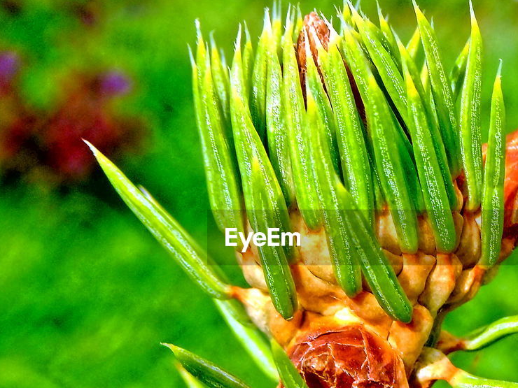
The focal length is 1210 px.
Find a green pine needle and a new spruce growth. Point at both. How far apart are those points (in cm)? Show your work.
Green pine needle: pixel (472, 118), depth: about 9.5 cm
New spruce growth: pixel (360, 254), depth: about 9.0 cm
Gap in the image plane: about 1.4 cm
Depth gap = 9.5 - 9.0 = 0.5 cm
Straight-line distance = sqrt(gap in the image plane^2 + depth gap^2) = sqrt(1.4^2 + 0.5^2) = 1.5 cm
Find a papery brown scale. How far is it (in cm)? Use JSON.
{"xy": [348, 377], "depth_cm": 9.4}
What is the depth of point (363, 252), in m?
0.09
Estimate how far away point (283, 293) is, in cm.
9.4
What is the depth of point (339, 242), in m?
0.09
